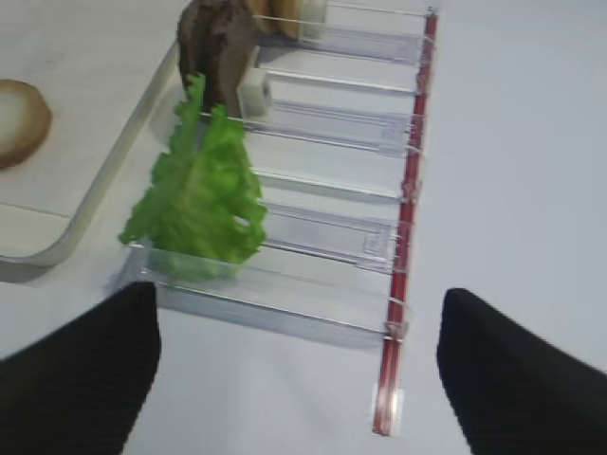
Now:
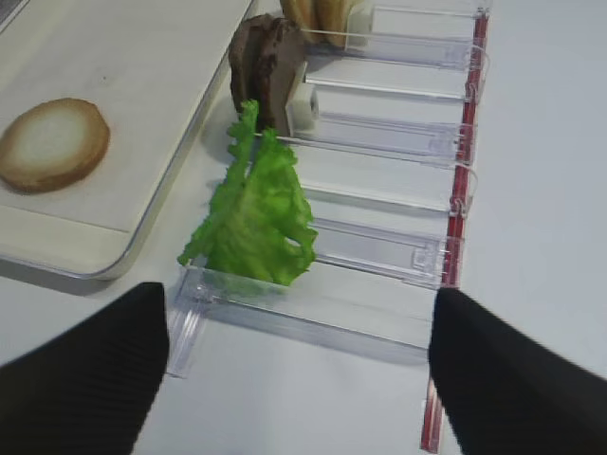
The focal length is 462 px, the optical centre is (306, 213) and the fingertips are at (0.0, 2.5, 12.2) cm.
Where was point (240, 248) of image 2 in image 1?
[187, 230]
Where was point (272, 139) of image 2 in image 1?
[221, 114]
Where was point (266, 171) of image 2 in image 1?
[213, 146]
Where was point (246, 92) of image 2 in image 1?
[194, 70]
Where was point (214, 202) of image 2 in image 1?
[157, 171]
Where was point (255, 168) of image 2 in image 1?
[202, 145]
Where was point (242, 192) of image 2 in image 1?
[189, 172]
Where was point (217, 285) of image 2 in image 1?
[164, 271]
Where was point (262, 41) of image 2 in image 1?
[211, 20]
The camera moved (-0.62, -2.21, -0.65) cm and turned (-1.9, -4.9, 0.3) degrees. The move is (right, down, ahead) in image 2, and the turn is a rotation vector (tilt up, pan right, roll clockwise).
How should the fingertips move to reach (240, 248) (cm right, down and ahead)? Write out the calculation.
Match in image 1: (187, 230)
Lens distortion: small
With the camera's turn undone = (187, 230) rotated by (1.9, 4.9, -0.3) degrees = (228, 215)
Parallax in y = 215 - 248 = -33 px
Pixels from centre = 215 - 213 = 2 px
Depth = (focal length × move down - pixels from centre × move ahead) / parallax = (462 × (-2.21) - 2 × (-0.65)) / (-33) = (-1021.02 - (-1.3)) / (-33) = -1019.72 / (-33) = 30.9 cm
Right of the camera = (x - centre x) × depth / focal length = (240 - 306) × 30.9 / 462 = -4.4 cm
Down from the camera = (y - centre y) × depth / focal length = (248 - 213) × 30.9 / 462 = 2.3 cm
Offset = (right, down, depth) - fingertips = (-4.4, 2.3, 30.9) - (0.0, 2.5, 12.2) = (-4.4, -0.2, 18.7) cm
Is that point where the fingertips would close? no
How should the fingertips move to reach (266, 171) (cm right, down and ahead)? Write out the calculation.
Match in image 1: (213, 146)
Lens distortion: small
With the camera's turn undone = (213, 146) rotated by (1.9, 4.9, -0.3) degrees = (253, 132)
Parallax in y = 132 - 171 = -39 px
Pixels from centre = 132 - 213 = -81 px
Depth = (focal length × move down - pixels from centre × move ahead) / parallax = (462 × (-2.21) - (-81) × (-0.65)) / (-39) = (-1021.02 - 52.65) / (-39) = -1073.67 / (-39) = 27.5 cm
Right of the camera = (x - centre x) × depth / focal length = (266 - 306) × 27.5 / 462 = -2.4 cm
Down from the camera = (y - centre y) × depth / focal length = (171 - 213) × 27.5 / 462 = -2.5 cm
Offset = (right, down, depth) - fingertips = (-2.4, -2.5, 27.5) - (0.0, 2.5, 12.2) = (-2.4, -5.0, 15.3) cm
Is that point where the fingertips would close? no
